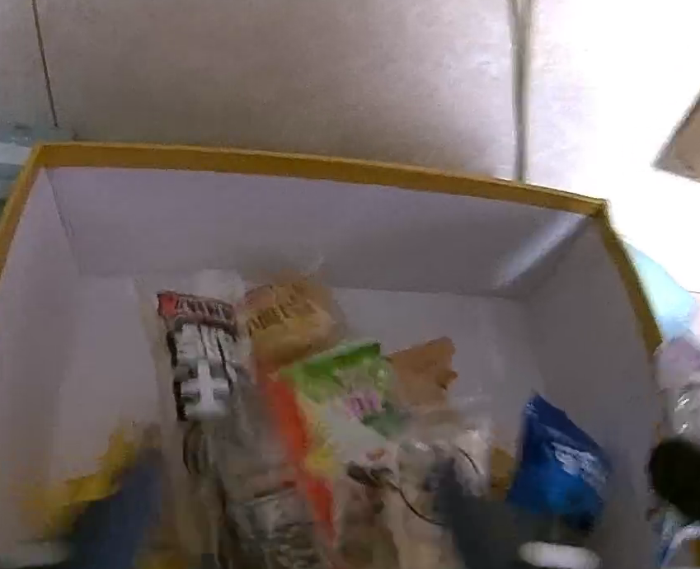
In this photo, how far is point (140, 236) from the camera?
27.4cm

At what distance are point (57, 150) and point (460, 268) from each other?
251mm

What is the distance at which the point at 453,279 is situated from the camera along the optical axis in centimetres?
34.4

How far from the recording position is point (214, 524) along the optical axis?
0.172 meters

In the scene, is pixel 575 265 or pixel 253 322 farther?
pixel 575 265

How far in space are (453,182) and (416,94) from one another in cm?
9.2

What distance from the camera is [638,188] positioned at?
0.411m

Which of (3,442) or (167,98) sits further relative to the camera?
(167,98)

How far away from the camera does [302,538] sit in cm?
16.8

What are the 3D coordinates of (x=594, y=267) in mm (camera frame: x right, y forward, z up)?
(152, 292, 13)

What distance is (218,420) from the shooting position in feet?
0.616

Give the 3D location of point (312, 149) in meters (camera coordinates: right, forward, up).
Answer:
(-0.025, 0.350, 0.095)

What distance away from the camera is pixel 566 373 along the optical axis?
31.6 cm

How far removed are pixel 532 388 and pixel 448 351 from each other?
107 mm

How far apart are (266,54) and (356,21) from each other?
5.7cm

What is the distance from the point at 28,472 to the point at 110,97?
23.0 centimetres

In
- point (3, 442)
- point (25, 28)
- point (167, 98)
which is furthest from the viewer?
point (167, 98)

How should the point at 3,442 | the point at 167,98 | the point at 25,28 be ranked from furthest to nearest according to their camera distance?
1. the point at 167,98
2. the point at 25,28
3. the point at 3,442

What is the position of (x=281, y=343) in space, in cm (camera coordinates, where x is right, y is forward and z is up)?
(-3.6, 26.5, -3.1)

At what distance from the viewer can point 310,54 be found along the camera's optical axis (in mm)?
287

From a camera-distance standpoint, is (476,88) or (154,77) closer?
(154,77)

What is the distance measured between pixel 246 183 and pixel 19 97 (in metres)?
0.179

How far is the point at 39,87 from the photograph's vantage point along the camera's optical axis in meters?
0.266
